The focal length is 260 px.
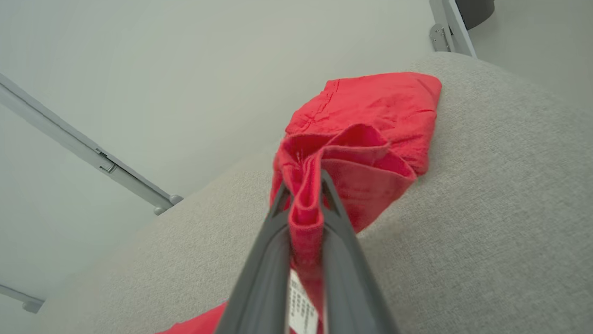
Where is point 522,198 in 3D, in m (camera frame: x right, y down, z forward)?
(0.147, 0.021, 0.167)

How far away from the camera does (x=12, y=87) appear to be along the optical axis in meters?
0.592

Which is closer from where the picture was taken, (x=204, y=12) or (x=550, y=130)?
(x=550, y=130)

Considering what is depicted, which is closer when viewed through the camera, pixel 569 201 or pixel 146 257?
pixel 569 201

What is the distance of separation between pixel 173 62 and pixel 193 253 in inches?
19.54

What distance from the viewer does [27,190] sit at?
767 mm

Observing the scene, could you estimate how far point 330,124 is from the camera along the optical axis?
0.807 feet

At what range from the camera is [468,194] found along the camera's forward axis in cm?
18.6

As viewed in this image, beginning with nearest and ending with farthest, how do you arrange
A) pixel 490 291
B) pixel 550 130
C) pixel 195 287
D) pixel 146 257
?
pixel 490 291, pixel 550 130, pixel 195 287, pixel 146 257

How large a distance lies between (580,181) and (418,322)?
0.133 metres

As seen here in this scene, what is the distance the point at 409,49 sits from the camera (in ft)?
2.166

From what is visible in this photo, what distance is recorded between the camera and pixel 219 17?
0.565 m

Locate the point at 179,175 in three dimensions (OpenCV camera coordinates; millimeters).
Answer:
(-369, 26, 826)

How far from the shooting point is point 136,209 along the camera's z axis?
87.5 centimetres

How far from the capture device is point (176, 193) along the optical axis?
0.864 metres

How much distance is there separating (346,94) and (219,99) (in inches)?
19.93

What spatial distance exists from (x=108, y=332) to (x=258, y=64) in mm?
575

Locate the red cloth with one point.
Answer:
[305, 205]
